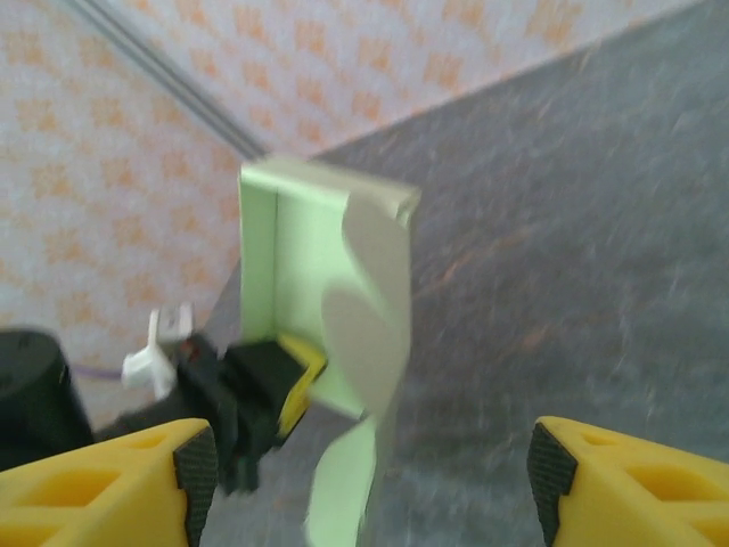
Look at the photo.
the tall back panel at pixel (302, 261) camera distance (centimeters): 29
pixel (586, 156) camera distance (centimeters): 39
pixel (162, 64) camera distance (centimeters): 74
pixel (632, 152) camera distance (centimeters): 36
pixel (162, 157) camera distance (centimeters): 76
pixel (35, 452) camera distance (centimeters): 18
